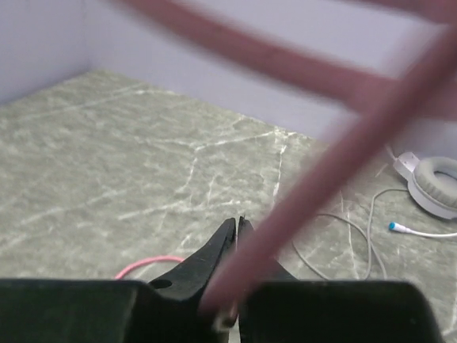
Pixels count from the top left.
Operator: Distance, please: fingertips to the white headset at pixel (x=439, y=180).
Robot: 43.3 cm
